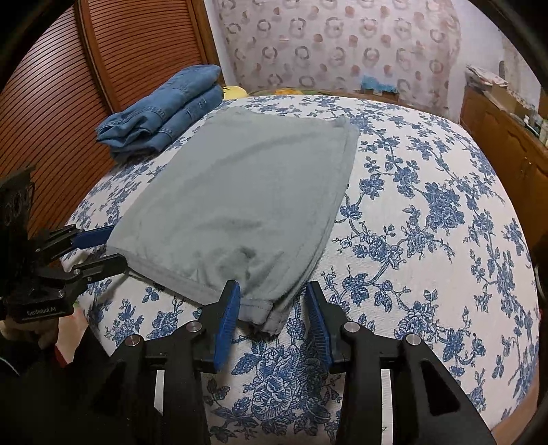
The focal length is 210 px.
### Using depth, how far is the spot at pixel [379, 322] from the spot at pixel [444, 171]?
7.7in

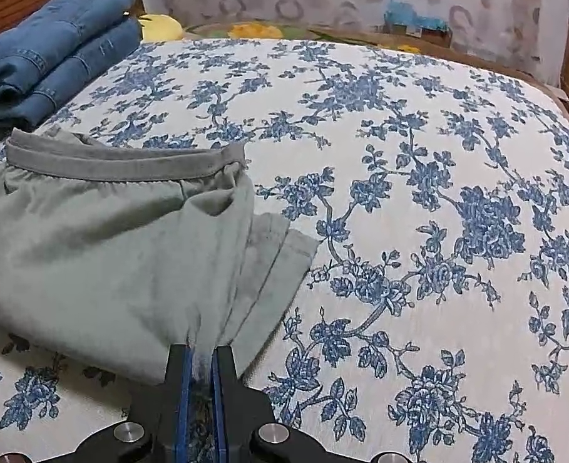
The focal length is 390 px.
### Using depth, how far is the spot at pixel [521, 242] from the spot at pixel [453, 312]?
3.0in

